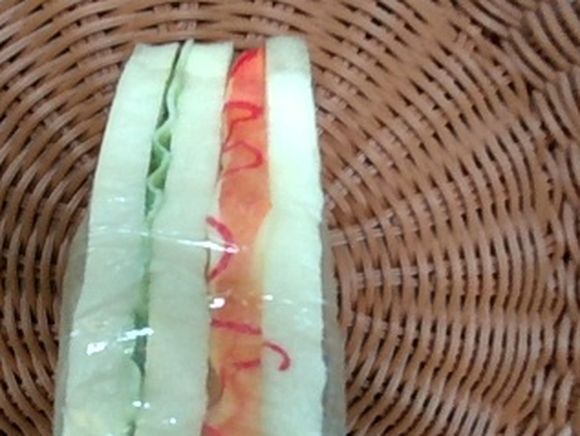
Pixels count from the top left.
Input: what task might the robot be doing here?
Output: picking or placing a wrapped sandwich
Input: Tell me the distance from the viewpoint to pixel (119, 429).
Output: 4.8 inches
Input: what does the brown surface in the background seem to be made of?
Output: it looks like woven wicker or something similar.
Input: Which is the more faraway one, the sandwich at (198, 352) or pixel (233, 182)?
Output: pixel (233, 182)
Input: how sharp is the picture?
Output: a bit soft and grainy
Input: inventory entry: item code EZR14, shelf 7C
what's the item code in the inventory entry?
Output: the item code is EZR14.
